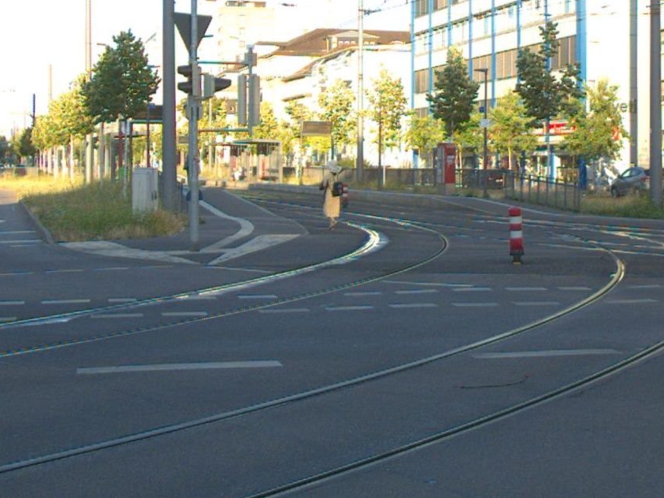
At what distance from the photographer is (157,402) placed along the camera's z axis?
27.6 ft

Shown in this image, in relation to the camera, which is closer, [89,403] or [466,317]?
[89,403]

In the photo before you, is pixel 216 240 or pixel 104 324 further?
pixel 216 240

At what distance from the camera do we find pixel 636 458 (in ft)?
21.4

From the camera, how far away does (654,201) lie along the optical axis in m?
36.8

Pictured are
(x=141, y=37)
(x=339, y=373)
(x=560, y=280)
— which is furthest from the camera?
(x=141, y=37)

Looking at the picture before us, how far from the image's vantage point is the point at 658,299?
46.0ft

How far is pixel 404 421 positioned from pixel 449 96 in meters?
47.3

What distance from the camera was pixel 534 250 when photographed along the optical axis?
20938 mm

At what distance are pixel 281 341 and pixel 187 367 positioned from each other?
1470mm

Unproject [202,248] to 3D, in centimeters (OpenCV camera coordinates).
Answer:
(-226, -1, 2249)

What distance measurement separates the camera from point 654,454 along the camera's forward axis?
6.81 meters

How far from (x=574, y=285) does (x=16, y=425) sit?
9218mm

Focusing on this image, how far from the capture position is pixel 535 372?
30.9 ft

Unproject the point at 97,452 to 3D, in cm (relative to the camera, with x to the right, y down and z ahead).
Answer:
(-128, 105, 711)

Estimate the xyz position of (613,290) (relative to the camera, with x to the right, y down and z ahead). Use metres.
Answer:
(3.33, 0.47, 14.99)

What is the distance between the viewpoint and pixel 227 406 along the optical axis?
8360 millimetres

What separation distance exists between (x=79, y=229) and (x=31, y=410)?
19152 millimetres

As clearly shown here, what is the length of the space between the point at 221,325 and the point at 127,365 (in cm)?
233

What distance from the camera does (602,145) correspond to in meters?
70.3

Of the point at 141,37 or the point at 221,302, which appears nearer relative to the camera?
the point at 221,302

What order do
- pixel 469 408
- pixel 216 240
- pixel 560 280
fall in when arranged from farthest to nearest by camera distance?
pixel 216 240 > pixel 560 280 > pixel 469 408

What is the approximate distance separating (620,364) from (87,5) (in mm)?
57340
